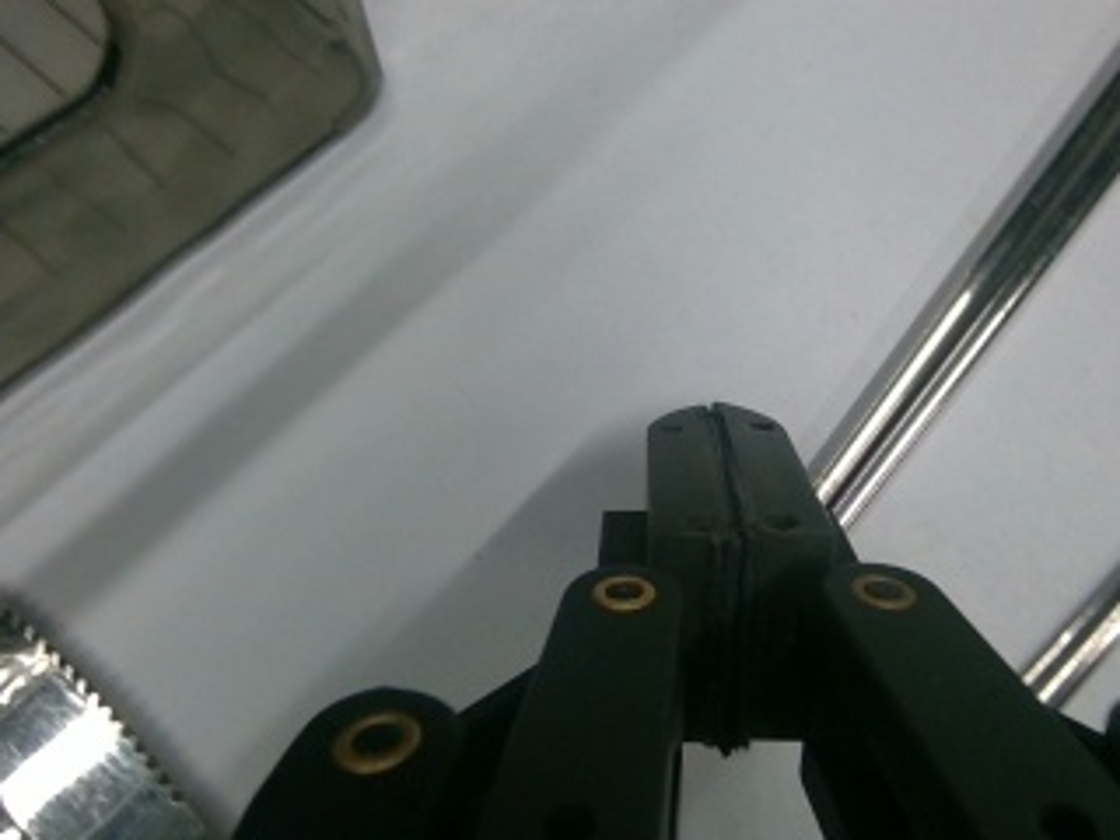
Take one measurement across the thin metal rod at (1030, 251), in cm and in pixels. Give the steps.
Actual size ≈ 1.0 cm
Opposite edges: (1000, 228), (1047, 264)
Size in pixels = sqrt((1047 - 1000)^2 + (264 - 228)^2) = 59 px
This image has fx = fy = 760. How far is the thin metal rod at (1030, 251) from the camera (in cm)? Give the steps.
Depth = focal length * actual size / size in pixels = 760 * 1.0 / 59 = 12.9 cm
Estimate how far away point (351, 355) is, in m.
0.116
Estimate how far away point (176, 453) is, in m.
0.108
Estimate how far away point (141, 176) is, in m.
0.100
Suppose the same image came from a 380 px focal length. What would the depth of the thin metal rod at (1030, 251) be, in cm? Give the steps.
Depth = focal length * actual size / size in pixels = 380 * 1.0 / 59 = 6.4 cm
